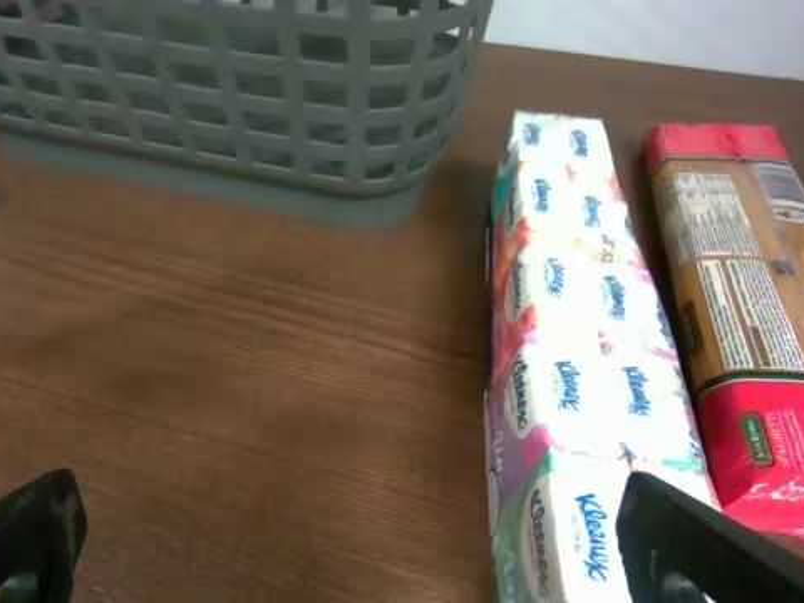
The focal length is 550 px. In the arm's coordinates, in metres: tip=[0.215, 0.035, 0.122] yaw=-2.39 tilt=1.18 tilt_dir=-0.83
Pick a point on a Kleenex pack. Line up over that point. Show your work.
Kleenex pack: at (575, 354)
Going straight down, the gripper lands: below the image
Error right in the image ≈ 0.084 m
Error up in the image ≈ 0.086 m
Image right, in the arm's axes = (cos(yaw), sin(yaw)) = (cos(-2.39), sin(-2.39)) = (-0.731, -0.683)
Image up, in the arm's axes = (-sin(yaw), cos(yaw)) = (0.683, -0.731)
Move = error right × image right + error up × image up = 0.084 × (-0.731, -0.683) + 0.086 × (0.683, -0.731) = (-0.003, -0.120) m
New position = tip + move = (0.215, 0.035) + (-0.003, -0.120) = (0.212, -0.085) m
Length of the move = √((-0.003)² + (-0.120)²) = 0.120 m
Lined up already (within 0.02 m)? 0.120 ≥ 0.02, so no
